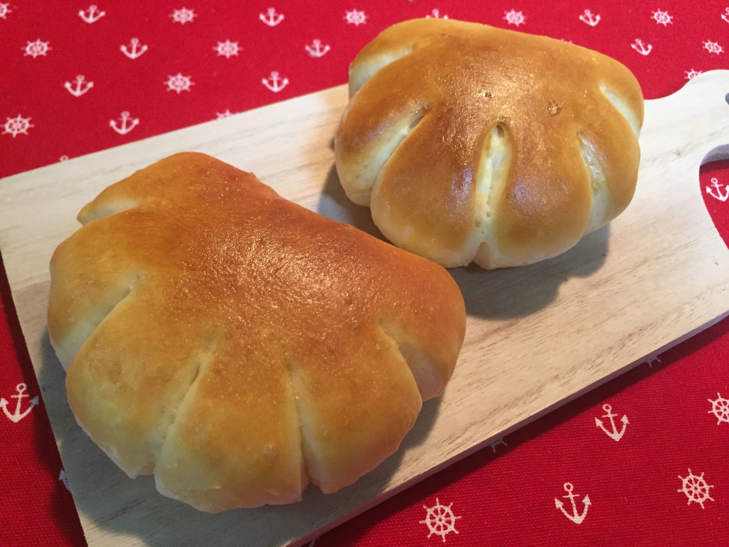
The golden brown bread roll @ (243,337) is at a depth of 17 cm.
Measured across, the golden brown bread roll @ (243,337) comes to 11 cm.
